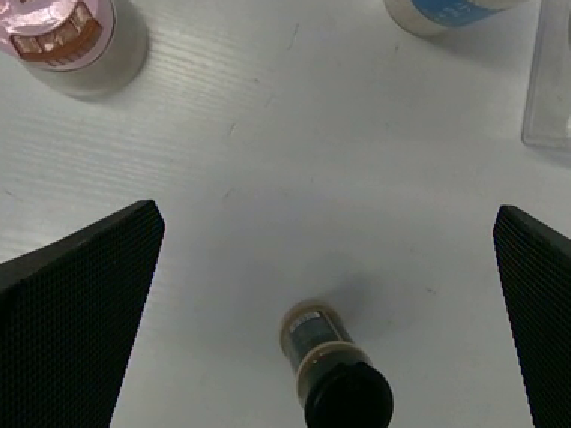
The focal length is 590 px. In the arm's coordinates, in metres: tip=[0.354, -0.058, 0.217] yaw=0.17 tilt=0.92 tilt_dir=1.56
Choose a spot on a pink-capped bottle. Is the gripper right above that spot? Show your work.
Pink-capped bottle: pixel (57, 21)
Going straight down, the gripper lands at: (259, 179)
Error right in the picture ~ -0.087 m
Error up in the picture ~ 0.065 m
Picture right, in the arm's axes = (cos(yaw), sin(yaw)) = (cos(0.17), sin(0.17)) = (0.986, 0.169)
Picture up, in the arm's axes = (-sin(yaw), cos(yaw)) = (-0.169, 0.986)
Move = error right * picture right + error up * picture up = -0.087 * (0.986, 0.169) + 0.065 * (-0.169, 0.986) = (-0.097, 0.049) m
Target = tip + move = (0.354, -0.058) + (-0.097, 0.049) = (0.257, -0.009) m
Length of the move = sqrt((-0.097)**2 + 0.049**2) = 0.109 m
Lined up (within 0.02 m)? 0.109 >= 0.02, so no
